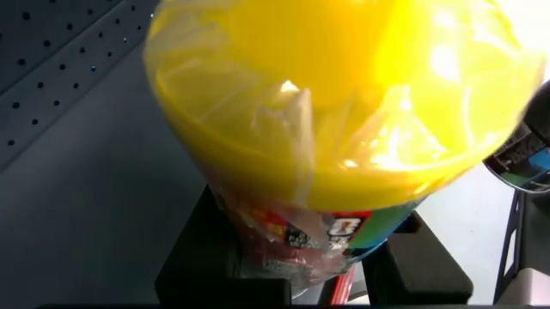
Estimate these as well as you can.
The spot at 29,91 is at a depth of 0.24 metres.
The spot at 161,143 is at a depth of 0.28 metres.
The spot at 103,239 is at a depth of 0.23 metres.
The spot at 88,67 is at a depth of 0.29 metres.
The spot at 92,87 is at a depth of 0.30 metres.
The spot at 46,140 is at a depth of 0.26 metres.
